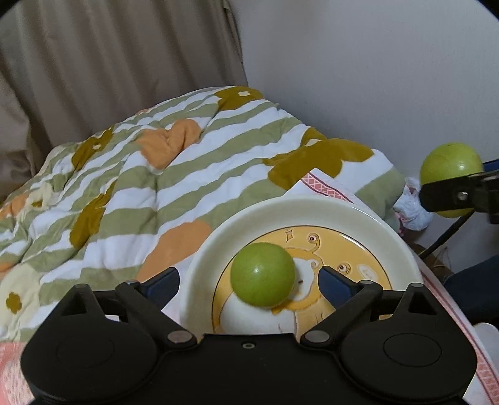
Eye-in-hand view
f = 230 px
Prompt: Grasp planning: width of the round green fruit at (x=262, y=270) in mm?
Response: The round green fruit at (x=262, y=270) has a width of 50 millimetres.

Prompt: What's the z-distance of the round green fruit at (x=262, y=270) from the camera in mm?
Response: The z-distance from the camera to the round green fruit at (x=262, y=270) is 166 millimetres.

